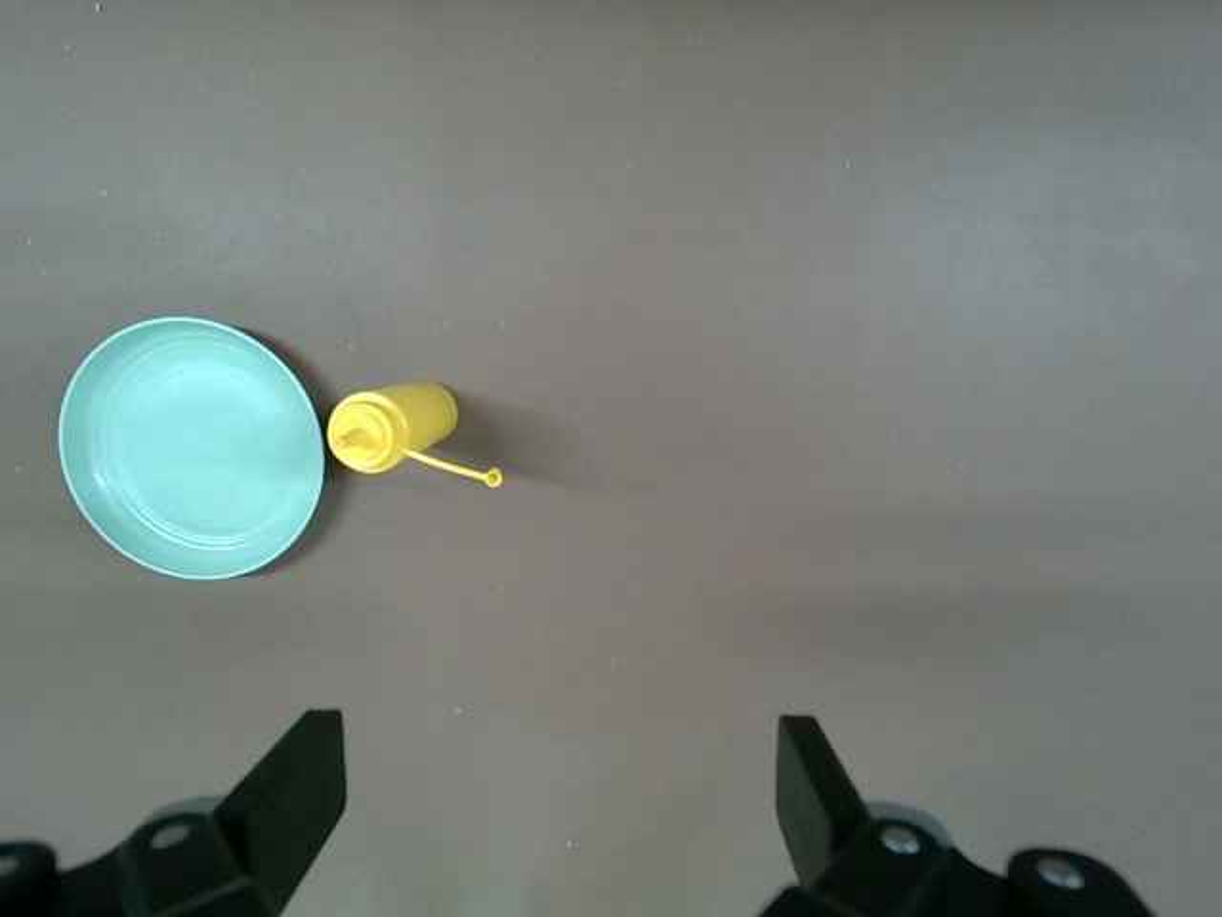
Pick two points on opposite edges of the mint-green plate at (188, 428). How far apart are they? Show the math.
Real size ≈ 19.6 cm
Edges: (191, 319), (191, 577)
Size in pixels = 577 − 319 = 258 px
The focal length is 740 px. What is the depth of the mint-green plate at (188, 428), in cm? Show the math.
Distance from the camera = focal length × real size / size in pixels = 740 × 19.6 / 258 = 56.2 cm
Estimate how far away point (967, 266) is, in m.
0.55
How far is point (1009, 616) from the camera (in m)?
0.59
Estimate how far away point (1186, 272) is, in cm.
54.4
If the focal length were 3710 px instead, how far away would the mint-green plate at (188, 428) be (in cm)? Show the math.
Distance from the camera = focal length × real size / size in pixels = 3710 × 19.6 / 258 = 281.8 cm
